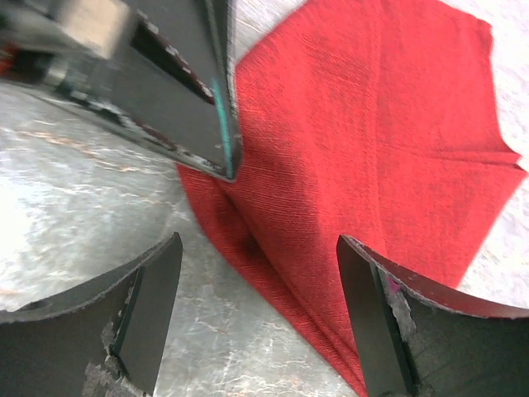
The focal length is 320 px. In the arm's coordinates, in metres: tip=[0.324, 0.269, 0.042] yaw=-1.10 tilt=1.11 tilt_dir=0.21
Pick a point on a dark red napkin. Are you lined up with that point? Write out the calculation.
Dark red napkin: at (374, 144)
Spot straight below the gripper: (239, 246)
Error right in the picture ≈ 0.099 m
Error up in the picture ≈ 0.071 m
Picture right, in the arm's axes = (cos(yaw), sin(yaw)) = (cos(-1.10), sin(-1.10)) = (0.454, -0.891)
Picture up, in the arm's axes = (-sin(yaw), cos(yaw)) = (0.891, 0.454)
Move = error right × picture right + error up × picture up = 0.099 × (0.454, -0.891) + 0.071 × (0.891, 0.454) = (0.108, -0.056) m
New position = tip + move = (0.324, 0.269) + (0.108, -0.056) = (0.432, 0.213) m
Length of the move = √(0.108² + (-0.056)²) = 0.122 m
Lined up (within 0.02 m)? 0.122 ≥ 0.02, so no
